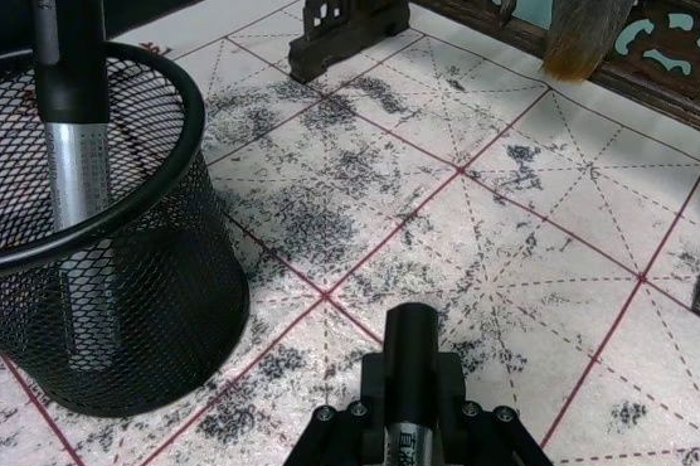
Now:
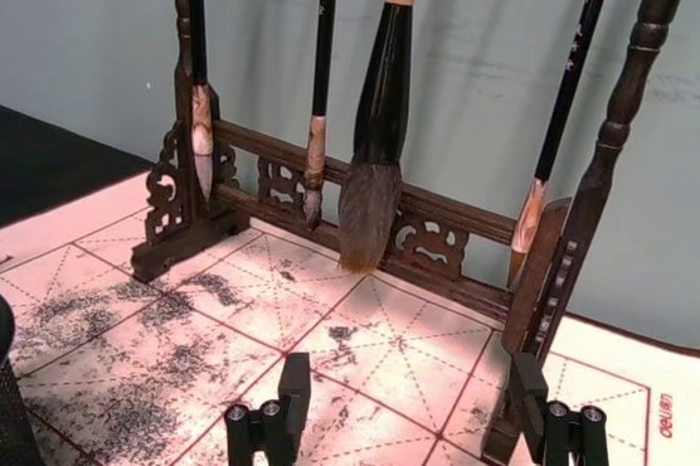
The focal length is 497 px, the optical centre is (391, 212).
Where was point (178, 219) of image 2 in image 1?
[336, 11]
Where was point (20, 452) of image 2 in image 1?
[218, 241]
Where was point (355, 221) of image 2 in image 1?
[583, 5]
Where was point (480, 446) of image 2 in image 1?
[691, 295]
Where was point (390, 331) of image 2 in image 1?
[579, 157]
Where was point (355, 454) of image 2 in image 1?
[546, 285]
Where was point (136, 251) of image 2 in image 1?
[294, 46]
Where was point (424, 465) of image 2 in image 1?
[626, 308]
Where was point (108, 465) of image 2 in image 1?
[291, 263]
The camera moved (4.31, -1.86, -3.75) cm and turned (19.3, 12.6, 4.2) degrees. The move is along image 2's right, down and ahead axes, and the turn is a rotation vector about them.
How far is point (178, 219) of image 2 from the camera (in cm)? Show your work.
Same point in image 1: (336, 11)
Lens distortion: small
With the camera's turn undone = (336, 11) rotated by (-19.3, -12.6, -4.2) degrees = (220, 192)
Parallax in x = 220 - 178 = 42 px
Pixels from centre = 220 - 391 = -171 px
Depth = (focal length · move right - pixels from centre · move ahead) / parallax = (497 · 4.31 - (-171) · (-3.75)) / 42 = (2142.07 - 641.25) / 42 = 1500.82 / 42 = 35.7 cm
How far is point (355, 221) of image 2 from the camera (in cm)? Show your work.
Same point in image 1: (583, 5)
Lens distortion: small
With the camera's turn undone = (583, 5) rotated by (-19.3, -12.6, -4.2) degrees = (447, 181)
Parallax in x = 447 - 355 = 92 px
Pixels from centre = 447 - 391 = 56 px
Depth = (focal length · move right - pixels from centre · move ahead) / parallax = (497 · 4.31 - 56 · (-3.75)) / 92 = (2142.07 - (-210)) / 92 = 2352.07 / 92 = 25.6 cm
